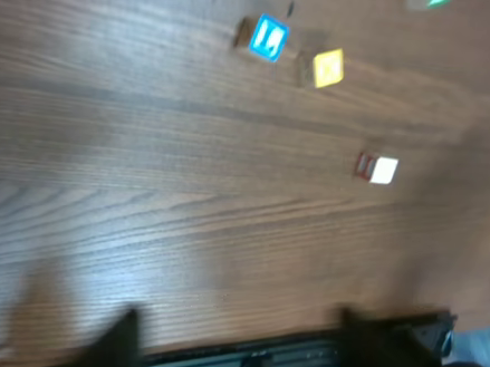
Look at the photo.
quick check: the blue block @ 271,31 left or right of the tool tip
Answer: right
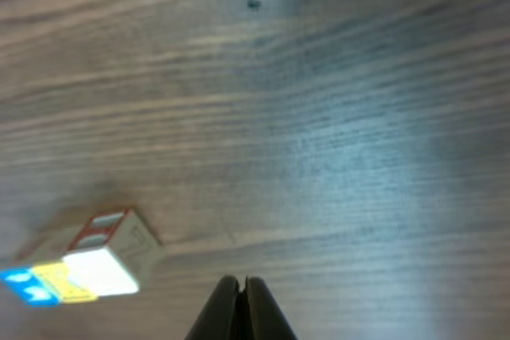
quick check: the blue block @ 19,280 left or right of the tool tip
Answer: left
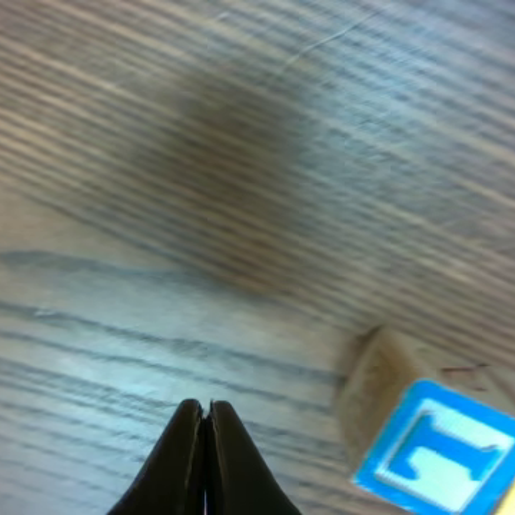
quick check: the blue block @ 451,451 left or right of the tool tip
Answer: right
